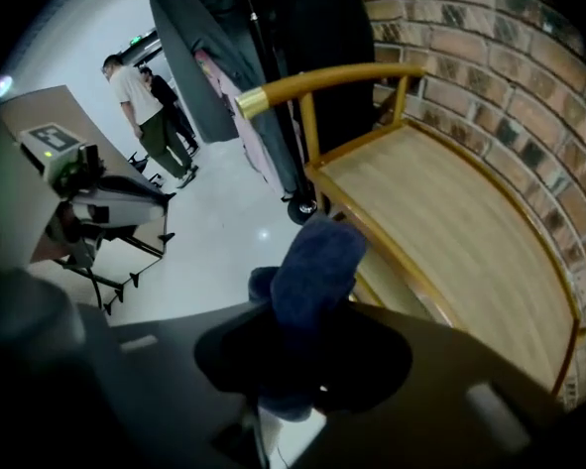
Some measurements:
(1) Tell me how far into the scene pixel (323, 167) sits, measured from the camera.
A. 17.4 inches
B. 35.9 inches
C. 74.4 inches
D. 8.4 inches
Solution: D
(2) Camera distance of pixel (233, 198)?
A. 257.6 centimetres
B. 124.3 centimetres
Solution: B
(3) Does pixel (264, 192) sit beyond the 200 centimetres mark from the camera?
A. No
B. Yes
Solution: A
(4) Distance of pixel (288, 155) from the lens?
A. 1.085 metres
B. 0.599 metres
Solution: B
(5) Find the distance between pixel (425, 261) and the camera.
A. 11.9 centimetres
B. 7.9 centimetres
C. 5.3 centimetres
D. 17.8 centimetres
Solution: A
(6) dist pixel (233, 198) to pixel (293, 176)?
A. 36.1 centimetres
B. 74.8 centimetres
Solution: B
